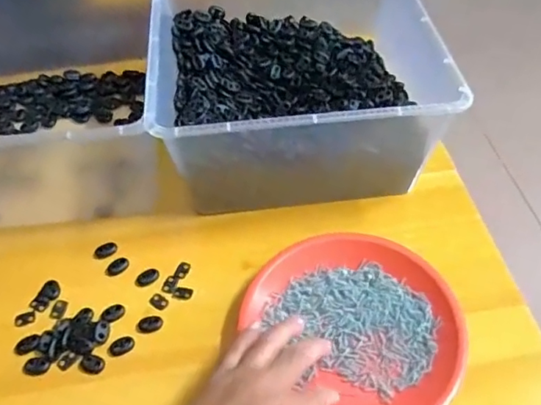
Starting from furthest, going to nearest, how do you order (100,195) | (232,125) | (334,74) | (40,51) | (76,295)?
(40,51) > (334,74) > (100,195) > (76,295) > (232,125)

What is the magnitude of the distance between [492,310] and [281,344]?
0.727 ft

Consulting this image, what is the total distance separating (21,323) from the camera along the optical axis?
0.521m

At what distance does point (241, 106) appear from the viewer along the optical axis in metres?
0.647

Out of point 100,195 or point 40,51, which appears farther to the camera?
point 40,51

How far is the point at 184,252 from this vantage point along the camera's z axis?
0.562m

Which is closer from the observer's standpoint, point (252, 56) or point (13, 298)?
point (13, 298)

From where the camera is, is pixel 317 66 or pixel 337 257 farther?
pixel 317 66

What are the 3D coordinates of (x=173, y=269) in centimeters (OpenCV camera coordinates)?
(-9.8, 6.8, 55.1)

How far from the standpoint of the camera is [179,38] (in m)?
0.668

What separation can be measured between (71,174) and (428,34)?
42.3cm

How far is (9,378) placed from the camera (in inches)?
19.11

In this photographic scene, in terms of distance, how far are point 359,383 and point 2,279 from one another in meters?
0.362

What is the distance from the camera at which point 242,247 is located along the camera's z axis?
1.853 feet

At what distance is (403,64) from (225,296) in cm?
35.1

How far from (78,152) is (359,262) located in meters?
0.337

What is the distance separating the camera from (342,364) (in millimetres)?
474

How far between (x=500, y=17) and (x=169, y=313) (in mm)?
1907

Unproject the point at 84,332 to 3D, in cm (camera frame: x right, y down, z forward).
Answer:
(-17.2, 12.0, 50.5)

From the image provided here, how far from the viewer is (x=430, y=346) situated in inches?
18.68

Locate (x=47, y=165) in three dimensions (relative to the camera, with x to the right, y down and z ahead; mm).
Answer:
(-253, -42, 619)

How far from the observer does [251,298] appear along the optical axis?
19.73 inches

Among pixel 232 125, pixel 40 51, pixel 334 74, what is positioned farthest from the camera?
pixel 40 51
